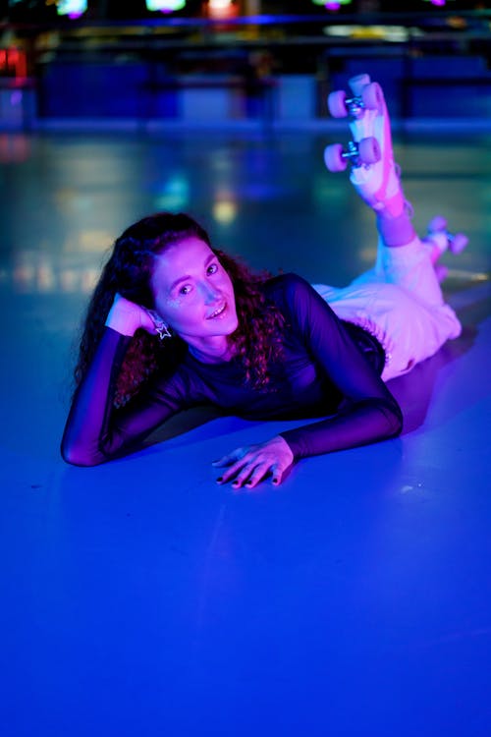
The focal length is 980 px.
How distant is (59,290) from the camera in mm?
3297

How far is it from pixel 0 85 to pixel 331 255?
8.48 m

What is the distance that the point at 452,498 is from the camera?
1.69 metres

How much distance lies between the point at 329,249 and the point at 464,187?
192 cm

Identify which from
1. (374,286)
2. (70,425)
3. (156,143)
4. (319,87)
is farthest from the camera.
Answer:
(319,87)

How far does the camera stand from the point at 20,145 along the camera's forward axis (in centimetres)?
877

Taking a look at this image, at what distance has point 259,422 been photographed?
2092 millimetres

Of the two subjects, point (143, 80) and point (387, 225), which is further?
point (143, 80)

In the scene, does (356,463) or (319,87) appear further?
(319,87)

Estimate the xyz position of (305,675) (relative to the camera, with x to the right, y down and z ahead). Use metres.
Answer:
(0.07, 0.38, 1.20)

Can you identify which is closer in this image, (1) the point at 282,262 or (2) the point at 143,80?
(1) the point at 282,262

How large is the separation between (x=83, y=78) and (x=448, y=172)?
6.13 meters

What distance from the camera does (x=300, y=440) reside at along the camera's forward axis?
179cm

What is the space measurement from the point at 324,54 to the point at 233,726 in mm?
10143

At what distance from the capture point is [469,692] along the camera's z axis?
3.79 ft

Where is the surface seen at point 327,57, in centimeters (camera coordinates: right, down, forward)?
(87, -331, 1048)

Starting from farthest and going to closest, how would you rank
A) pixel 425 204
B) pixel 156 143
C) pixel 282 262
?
pixel 156 143, pixel 425 204, pixel 282 262

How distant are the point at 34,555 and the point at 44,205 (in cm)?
392

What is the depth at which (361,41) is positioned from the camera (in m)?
10.5

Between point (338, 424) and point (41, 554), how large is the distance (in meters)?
0.60

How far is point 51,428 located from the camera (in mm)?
2082

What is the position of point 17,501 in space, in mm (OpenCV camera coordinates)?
(-400, 233, 1724)

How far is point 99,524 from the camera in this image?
1627mm
